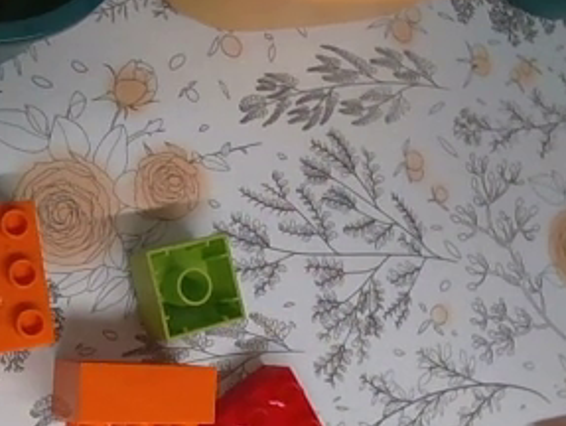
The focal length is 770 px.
Operator: How far from the camera would you say the spot at pixel (541, 304) is? [cm]
Robot: 38.2
Operator: what depth is the spot at pixel (413, 324) at
[cm]
Robot: 34.1
Operator: What is the depth value of the spot at pixel (533, 172)? [cm]
Robot: 39.2
Operator: Depth estimate for the spot at pixel (129, 146), please. [cm]
Robot: 28.5
Operator: What is the distance between the camera and the spot at pixel (537, 403)? [cm]
Robot: 37.2
Operator: The spot at pixel (413, 324) is how far from the spot at pixel (129, 146)? [cm]
Robot: 14.6
Operator: i need the depth for the spot at pixel (363, 298)
[cm]
Robot: 32.9
